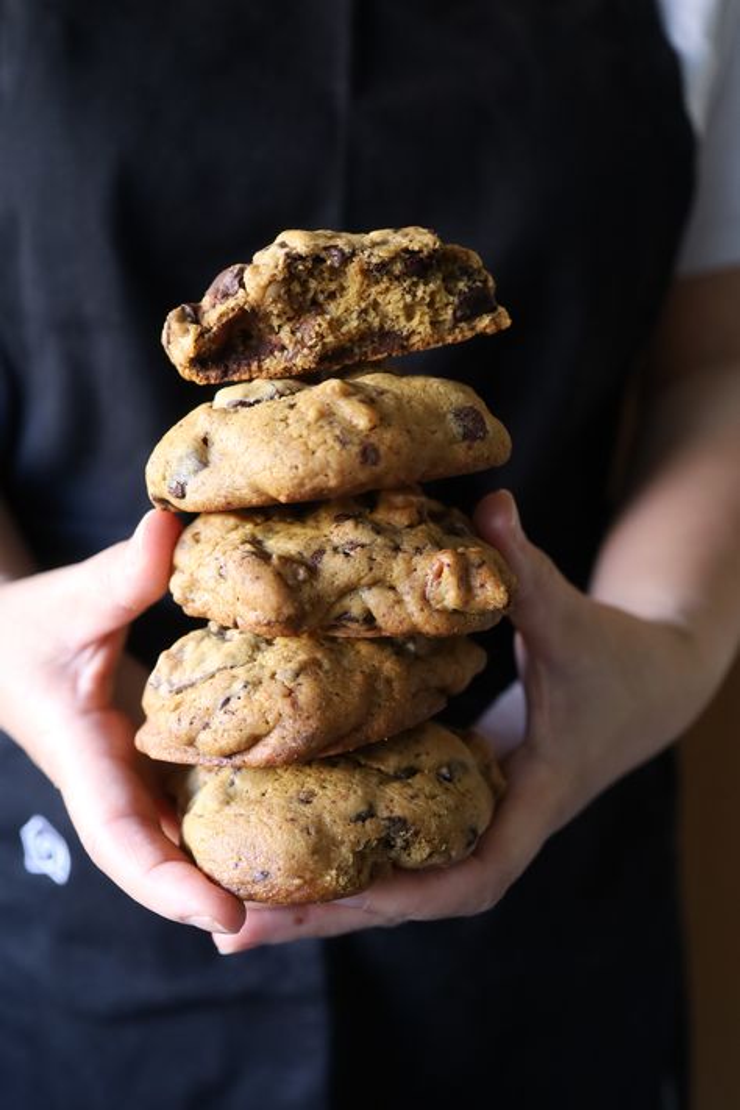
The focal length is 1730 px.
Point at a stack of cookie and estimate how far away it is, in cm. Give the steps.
Location: (325, 565)
Endpoints: (311, 898), (339, 233)
Apparent span = sqrt((339 - 311)**2 + (898 - 233)**2) = 666 px
Real span ~ 17.5 cm
Depth = focal length * real span / apparent span = 1730 * 17.5 / 666 = 45.5 cm
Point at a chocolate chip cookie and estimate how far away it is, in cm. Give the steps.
Location: (322, 442)
Endpoints: (147, 467), (497, 420)
Apparent span = sqrt((497 - 147)**2 + (467 - 420)**2) = 353 px
Real span ~ 9.0 cm
Depth = focal length * real span / apparent span = 1730 * 9.0 / 353 = 44.1 cm
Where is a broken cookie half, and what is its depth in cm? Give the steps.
Location: (331, 306)
Endpoints: (163, 334), (490, 278)
Apparent span = sqrt((490 - 163)**2 + (334 - 278)**2) = 332 px
Real span ~ 8.7 cm
Depth = focal length * real span / apparent span = 1730 * 8.7 / 332 = 45.3 cm
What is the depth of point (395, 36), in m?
0.587
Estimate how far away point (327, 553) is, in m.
0.454
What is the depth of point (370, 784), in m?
0.470
